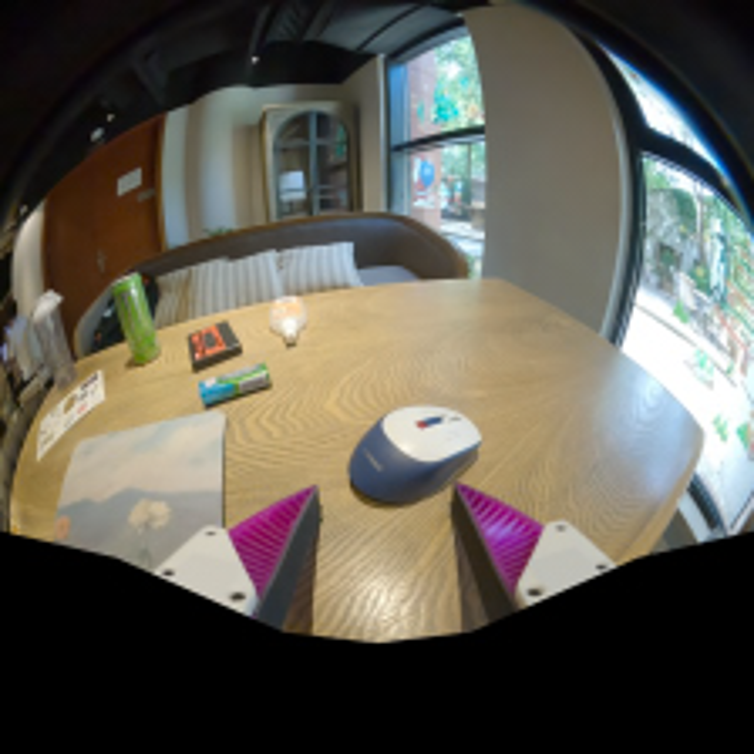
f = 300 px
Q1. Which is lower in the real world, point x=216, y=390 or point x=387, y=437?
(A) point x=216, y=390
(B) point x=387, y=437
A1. (A) point x=216, y=390

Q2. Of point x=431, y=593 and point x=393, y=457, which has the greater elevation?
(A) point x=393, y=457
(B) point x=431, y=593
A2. (A) point x=393, y=457

